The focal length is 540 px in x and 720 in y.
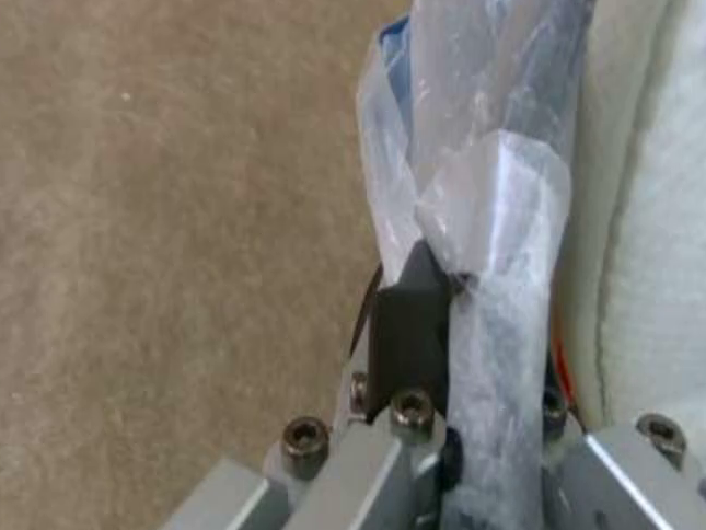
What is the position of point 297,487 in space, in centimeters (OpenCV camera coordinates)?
(-1.0, 2.9, 9.3)

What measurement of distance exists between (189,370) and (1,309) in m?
0.136

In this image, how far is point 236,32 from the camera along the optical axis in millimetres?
459

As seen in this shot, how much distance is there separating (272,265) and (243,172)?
62mm

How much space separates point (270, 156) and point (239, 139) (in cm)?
2.7

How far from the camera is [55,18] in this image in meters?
0.443

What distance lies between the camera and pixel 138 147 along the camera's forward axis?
1.412 ft

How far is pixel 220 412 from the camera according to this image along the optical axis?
398 millimetres

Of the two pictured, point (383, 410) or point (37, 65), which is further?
point (37, 65)

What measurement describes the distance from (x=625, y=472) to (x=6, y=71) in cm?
48.8

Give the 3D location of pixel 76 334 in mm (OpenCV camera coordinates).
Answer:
(-200, 38, 399)

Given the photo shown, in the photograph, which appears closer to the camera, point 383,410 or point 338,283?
point 383,410

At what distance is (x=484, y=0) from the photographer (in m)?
0.122

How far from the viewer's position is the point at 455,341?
104 millimetres

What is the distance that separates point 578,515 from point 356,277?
344 mm

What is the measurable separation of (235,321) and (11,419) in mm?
159

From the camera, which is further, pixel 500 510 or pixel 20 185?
pixel 20 185

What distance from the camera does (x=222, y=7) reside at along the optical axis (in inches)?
18.19

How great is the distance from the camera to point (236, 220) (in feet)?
1.405

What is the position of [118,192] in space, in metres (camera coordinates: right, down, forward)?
(-0.179, -0.042, 0.422)

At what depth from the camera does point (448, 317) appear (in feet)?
0.353
